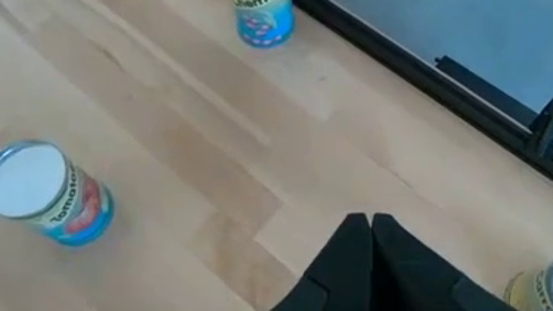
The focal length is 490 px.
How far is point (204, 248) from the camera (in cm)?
46.4
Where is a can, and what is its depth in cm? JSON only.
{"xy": [40, 190], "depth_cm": 38.6}
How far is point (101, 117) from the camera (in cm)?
51.8
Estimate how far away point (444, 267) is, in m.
0.080
